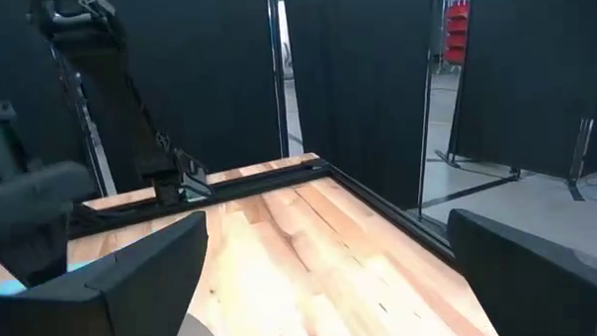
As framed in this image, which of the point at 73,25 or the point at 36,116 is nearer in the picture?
the point at 73,25

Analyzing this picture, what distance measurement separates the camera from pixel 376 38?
5.078 feet

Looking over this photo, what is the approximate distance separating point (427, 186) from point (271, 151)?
1.468m

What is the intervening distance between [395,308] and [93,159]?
1285mm

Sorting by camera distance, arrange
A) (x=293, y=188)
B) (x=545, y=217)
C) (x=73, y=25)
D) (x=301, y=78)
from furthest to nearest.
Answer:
(x=545, y=217) > (x=301, y=78) > (x=293, y=188) > (x=73, y=25)

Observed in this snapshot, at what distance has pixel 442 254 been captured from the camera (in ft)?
1.562

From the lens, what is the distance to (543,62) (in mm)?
2161

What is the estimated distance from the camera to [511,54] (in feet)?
7.474

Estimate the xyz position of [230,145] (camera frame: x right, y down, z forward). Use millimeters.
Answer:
(-308, -101, 1457)

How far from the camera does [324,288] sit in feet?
1.464

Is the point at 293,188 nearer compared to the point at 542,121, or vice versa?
the point at 293,188

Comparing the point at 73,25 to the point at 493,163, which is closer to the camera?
the point at 73,25

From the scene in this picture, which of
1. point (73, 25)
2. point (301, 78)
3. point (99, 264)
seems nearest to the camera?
point (99, 264)

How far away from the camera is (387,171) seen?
73.47 inches

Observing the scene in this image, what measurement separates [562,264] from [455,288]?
16.18 inches

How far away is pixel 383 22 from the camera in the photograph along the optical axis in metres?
1.534

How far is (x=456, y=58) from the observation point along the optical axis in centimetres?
398.5

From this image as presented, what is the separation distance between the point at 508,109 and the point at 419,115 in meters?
1.075

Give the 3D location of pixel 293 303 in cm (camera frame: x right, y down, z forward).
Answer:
(-0.7, 18.0, 42.4)

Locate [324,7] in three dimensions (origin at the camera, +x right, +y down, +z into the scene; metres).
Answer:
(0.116, -0.716, 1.425)

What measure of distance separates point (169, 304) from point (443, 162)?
10.163ft

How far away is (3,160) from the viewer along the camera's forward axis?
0.211 meters

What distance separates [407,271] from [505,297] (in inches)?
16.15
